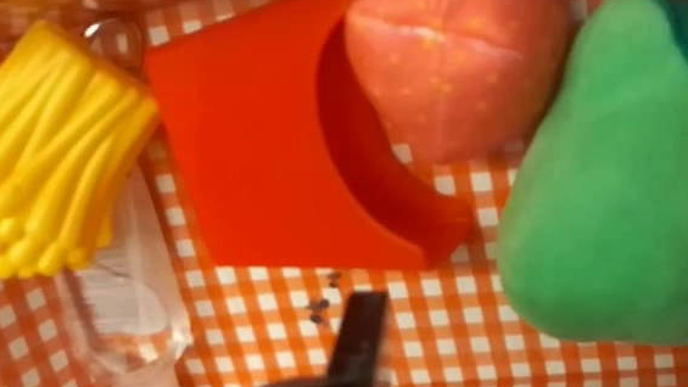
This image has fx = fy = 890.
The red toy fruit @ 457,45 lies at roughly 18cm from the camera.
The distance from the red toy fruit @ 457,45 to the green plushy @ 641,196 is 5cm.
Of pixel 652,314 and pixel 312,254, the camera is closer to pixel 652,314.
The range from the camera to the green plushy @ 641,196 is 17cm.
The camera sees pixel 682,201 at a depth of 17cm.
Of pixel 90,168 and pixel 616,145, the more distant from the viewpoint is pixel 90,168.
